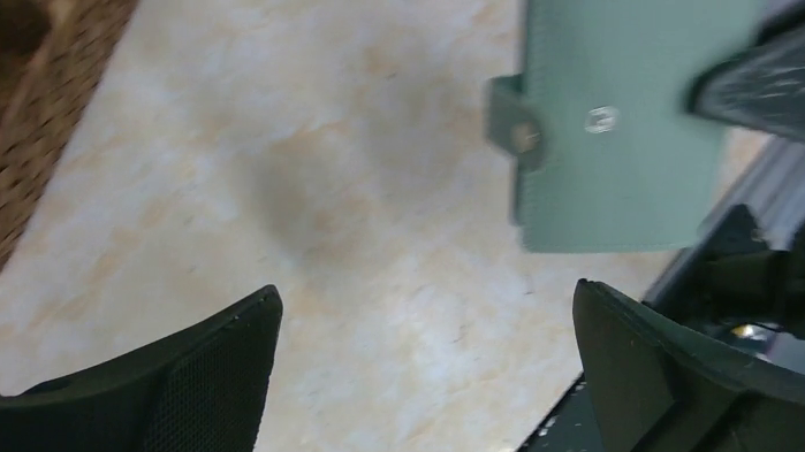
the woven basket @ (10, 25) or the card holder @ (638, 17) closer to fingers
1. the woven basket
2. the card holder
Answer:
2
